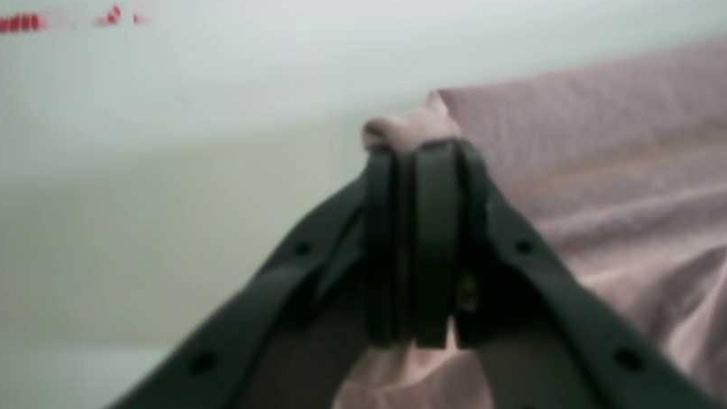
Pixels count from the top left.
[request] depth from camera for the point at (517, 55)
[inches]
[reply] I'd estimate 8.4 in.
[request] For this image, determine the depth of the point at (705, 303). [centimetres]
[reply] Depth: 17.4 cm.
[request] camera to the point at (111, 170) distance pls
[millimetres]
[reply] It's about 240 mm away.
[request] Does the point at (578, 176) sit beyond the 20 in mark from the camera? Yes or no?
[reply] no
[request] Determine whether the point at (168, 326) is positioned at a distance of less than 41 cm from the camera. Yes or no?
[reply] yes
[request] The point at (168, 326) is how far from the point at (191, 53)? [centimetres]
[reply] It comes to 12.7 cm.
